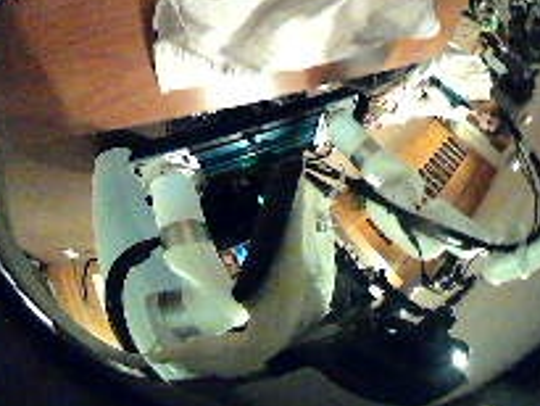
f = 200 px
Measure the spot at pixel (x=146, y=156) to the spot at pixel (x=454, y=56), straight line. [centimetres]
128.6 cm.
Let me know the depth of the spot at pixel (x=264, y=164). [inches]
23.0 in.
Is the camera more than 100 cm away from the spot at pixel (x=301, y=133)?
No.
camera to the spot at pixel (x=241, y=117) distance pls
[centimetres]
42.8 cm.
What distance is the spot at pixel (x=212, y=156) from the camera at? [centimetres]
45.3 cm.
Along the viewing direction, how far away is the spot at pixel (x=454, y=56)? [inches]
21.6 in.
